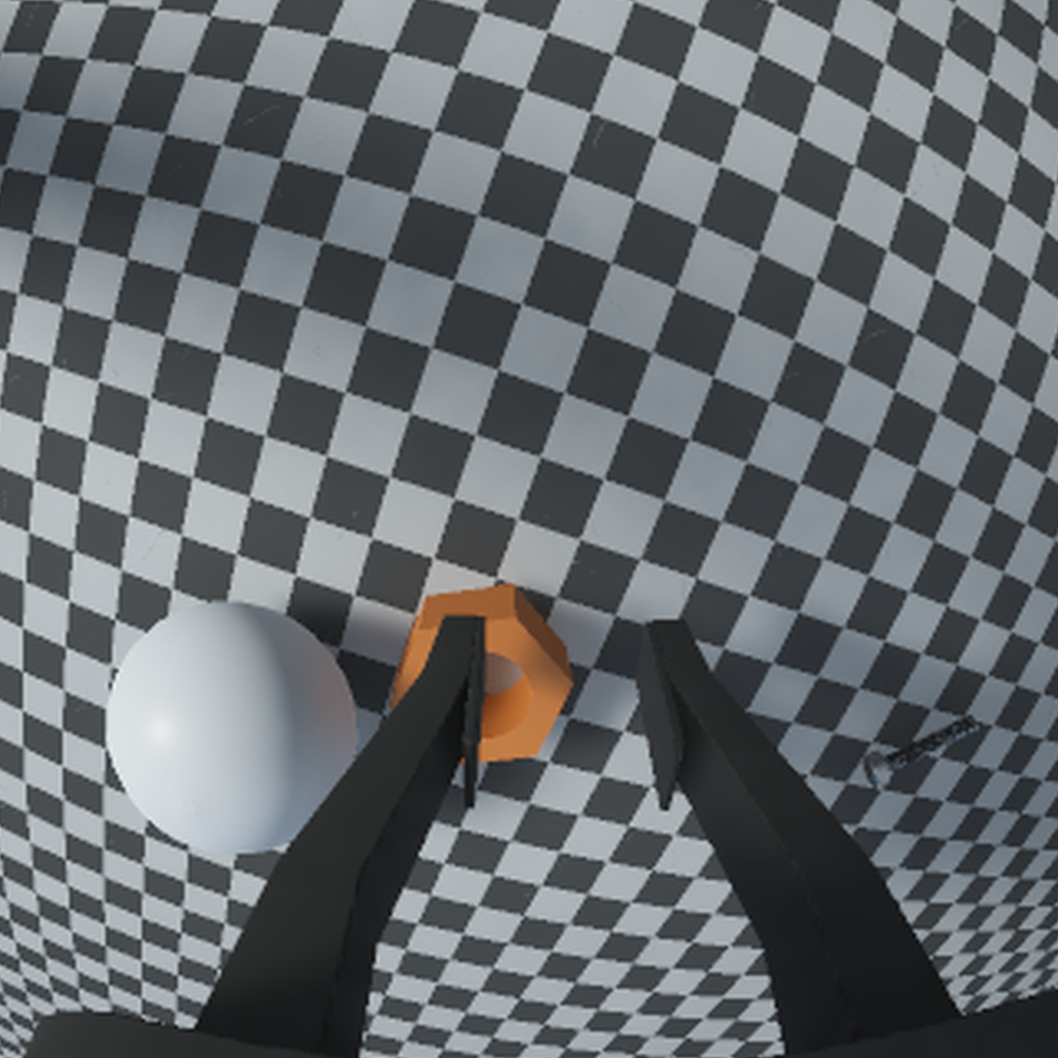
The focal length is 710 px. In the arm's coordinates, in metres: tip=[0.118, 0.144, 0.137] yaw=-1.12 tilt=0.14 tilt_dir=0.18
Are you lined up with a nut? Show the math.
Nut: at (512, 637)
Going straight down, the gripper lands at: (549, 581)
Gap right in the picture ≈ -0.009 m
Gap up in the picture ≈ -0.005 m
Picture right, in the arm's axes = (cos(yaw), sin(yaw)) = (cos(-1.12), sin(-1.12)) = (0.436, -0.900)
Picture up, in the arm's axes = (-sin(yaw), cos(yaw)) = (0.900, 0.436)
Move = gap right · picture right + gap up · picture up = -0.009 · (0.436, -0.900) + (-0.005) · (0.900, 0.436) = (-0.008, 0.006) m
Goal = tip + move = (0.118, 0.144) + (-0.008, 0.006) = (0.110, 0.150) m
Distance to move = √((-0.008)² + 0.006²) = 0.010 m
Lined up (within 0.02 m)? 0.010 < 0.02, so yes
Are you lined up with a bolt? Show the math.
Bolt: at (904, 753)
Going straight down, the gripper lands at: (549, 581)
Gap right in the picture ≈ 0.115 m
Gap up in the picture ≈ -0.054 m
Picture right, in the arm's axes = (cos(yaw), sin(yaw)) = (cos(-1.12), sin(-1.12)) = (0.436, -0.900)
Picture up, in the arm's axes = (-sin(yaw), cos(yaw)) = (0.900, 0.436)
Move = gap right · picture right + gap up · picture up = 0.115 · (0.436, -0.900) + (-0.054) · (0.900, 0.436) = (0.002, -0.127) m
Goal = tip + move = (0.118, 0.144) + (0.002, -0.127) = (0.120, 0.017) m
Distance to move = √(0.002² + (-0.127)²) = 0.127 m
Lined up (within 0.02 m)? 0.127 ≥ 0.02, so no
